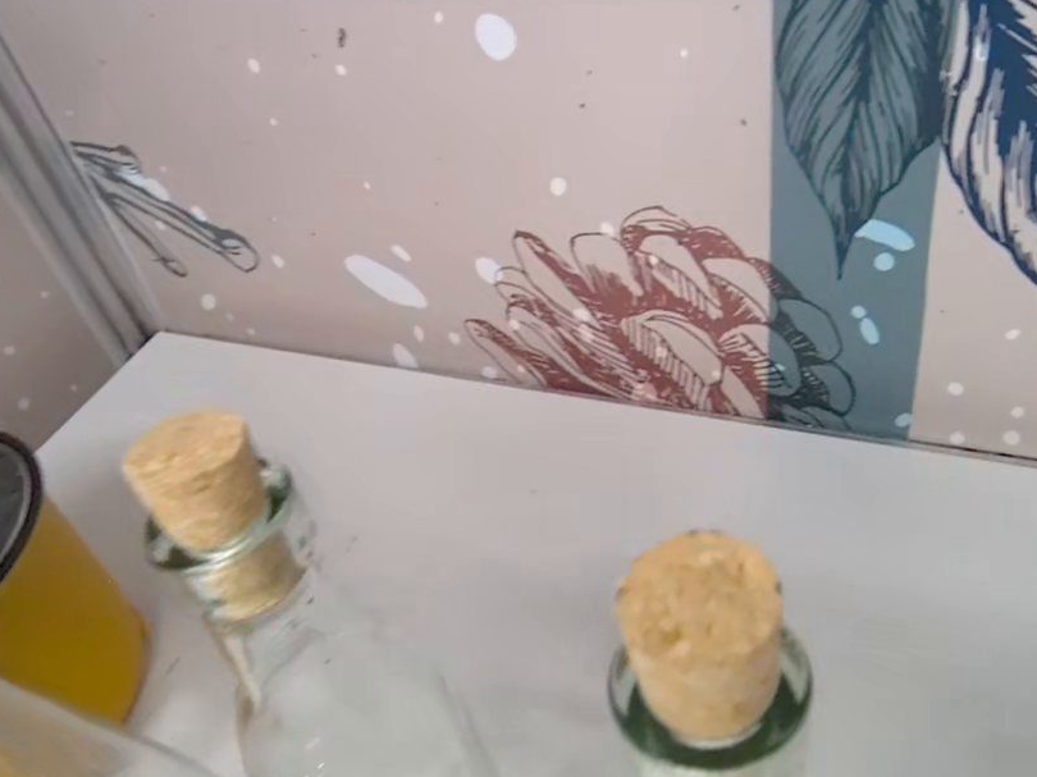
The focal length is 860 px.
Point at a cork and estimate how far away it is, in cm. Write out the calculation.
Pixel: (695, 602)
Edges: (629, 660), (781, 614)
Apparent size = √((781 - 629)² + (660 - 614)²) = 159 px
Actual size ≈ 2.1 cm
Depth = focal length · actual size / apparent size = 860 · 2.1 / 159 = 11.4 cm
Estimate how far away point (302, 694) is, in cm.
19.4
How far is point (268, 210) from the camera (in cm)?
62.1
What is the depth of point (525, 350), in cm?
61.4
